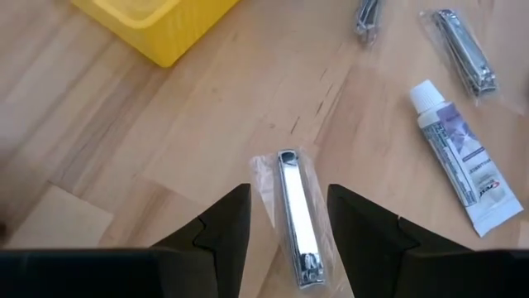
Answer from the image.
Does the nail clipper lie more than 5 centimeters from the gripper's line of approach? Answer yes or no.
no
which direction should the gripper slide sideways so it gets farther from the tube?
left
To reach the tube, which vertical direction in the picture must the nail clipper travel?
up
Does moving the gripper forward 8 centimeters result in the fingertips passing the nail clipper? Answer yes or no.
yes
